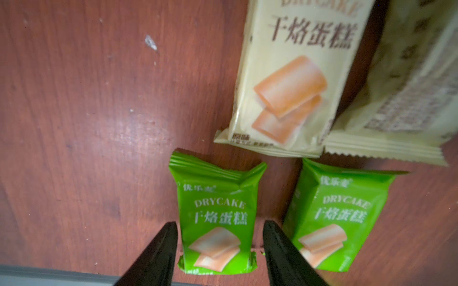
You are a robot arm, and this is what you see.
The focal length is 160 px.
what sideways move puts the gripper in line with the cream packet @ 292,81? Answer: Should be 2.5 centimeters right.
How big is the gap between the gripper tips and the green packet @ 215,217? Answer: My estimate: 1.6 centimeters.
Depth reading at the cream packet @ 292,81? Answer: 6.0 centimeters or so.
